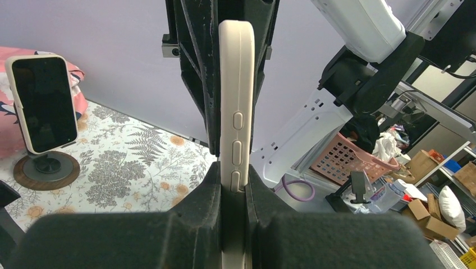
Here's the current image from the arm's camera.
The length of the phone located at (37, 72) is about 15.0 centimetres.
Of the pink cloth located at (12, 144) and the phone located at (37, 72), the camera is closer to the phone.
